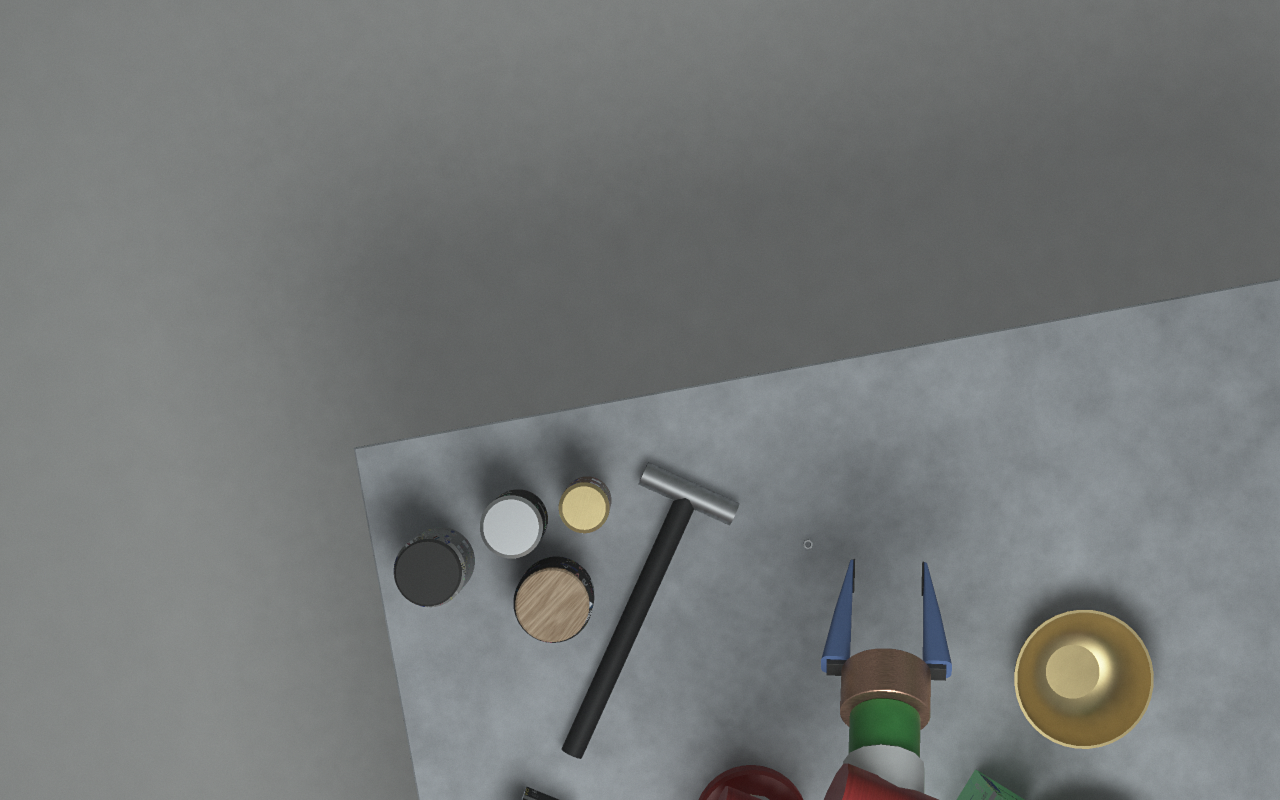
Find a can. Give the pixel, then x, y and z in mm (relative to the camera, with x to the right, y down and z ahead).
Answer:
[585, 504], at (-56, 108, 1996)

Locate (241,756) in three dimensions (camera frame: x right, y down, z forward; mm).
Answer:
(-631, 564, 3051)

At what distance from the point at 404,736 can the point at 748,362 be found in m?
0.804

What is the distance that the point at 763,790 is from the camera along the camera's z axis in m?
2.098

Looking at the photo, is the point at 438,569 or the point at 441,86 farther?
the point at 441,86

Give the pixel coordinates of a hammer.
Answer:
(644, 591)

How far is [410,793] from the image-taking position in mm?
3051

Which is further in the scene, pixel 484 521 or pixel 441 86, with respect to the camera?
pixel 441 86

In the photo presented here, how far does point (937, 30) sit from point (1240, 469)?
1140 mm

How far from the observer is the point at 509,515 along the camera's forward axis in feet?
6.589

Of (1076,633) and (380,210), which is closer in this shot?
(1076,633)

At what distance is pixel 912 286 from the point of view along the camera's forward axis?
3044mm

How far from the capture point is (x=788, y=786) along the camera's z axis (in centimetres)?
209.9

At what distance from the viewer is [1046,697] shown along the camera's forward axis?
212.6 centimetres

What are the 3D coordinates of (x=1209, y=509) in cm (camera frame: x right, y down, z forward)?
(62.9, 12.1, 213.0)

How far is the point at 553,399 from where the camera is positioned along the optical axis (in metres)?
3.045

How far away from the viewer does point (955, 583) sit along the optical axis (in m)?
2.131

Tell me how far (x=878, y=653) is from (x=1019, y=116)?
1481 millimetres

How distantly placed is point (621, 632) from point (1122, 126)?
4.584ft
